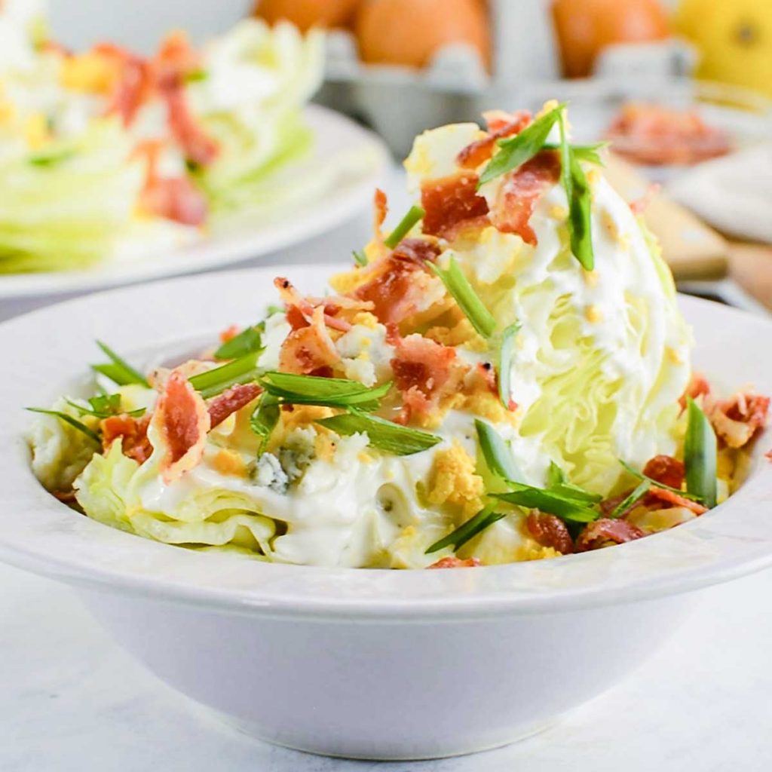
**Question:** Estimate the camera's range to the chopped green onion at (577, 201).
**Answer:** 50.9 cm.

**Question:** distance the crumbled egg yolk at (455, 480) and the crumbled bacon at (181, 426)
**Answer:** 6.5 cm.

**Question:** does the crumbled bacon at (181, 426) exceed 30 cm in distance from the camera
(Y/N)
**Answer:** Y.

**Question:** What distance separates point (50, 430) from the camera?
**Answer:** 51.6 cm.

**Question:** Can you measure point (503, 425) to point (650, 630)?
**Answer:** 6.2 cm.

